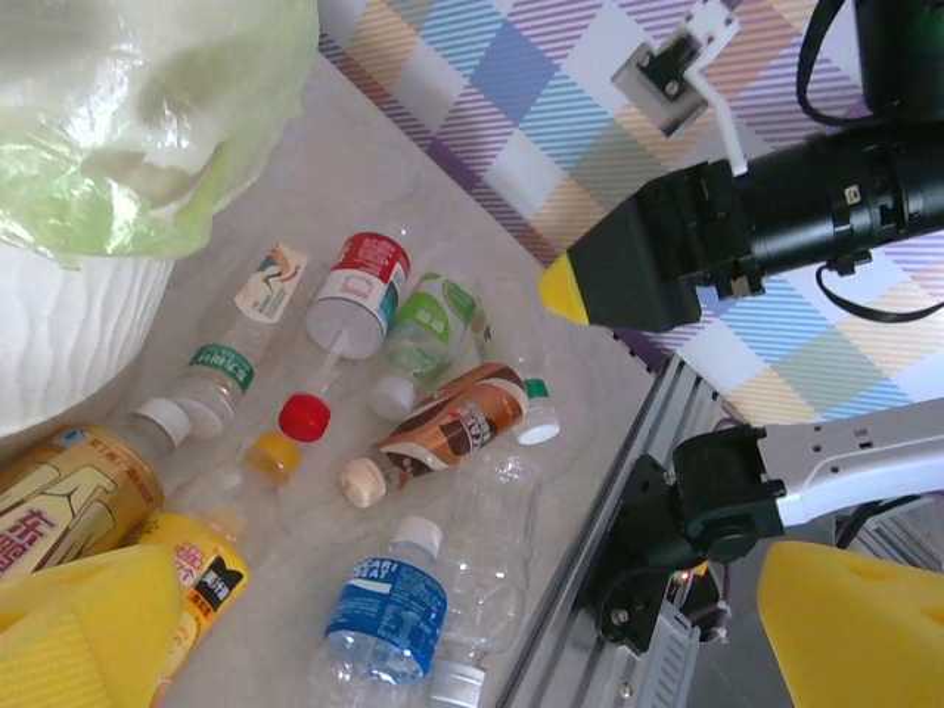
To tow the red label at (375, 254) farther from the green label at (217, 357), which way should the robot drag it, right or left?
[A] left [B] right
-> B
Between the green label at (217, 357) and the image centre, which has the smaller pixel x-coordinate, the object or the centre?
[A] the object [B] the centre
-> A
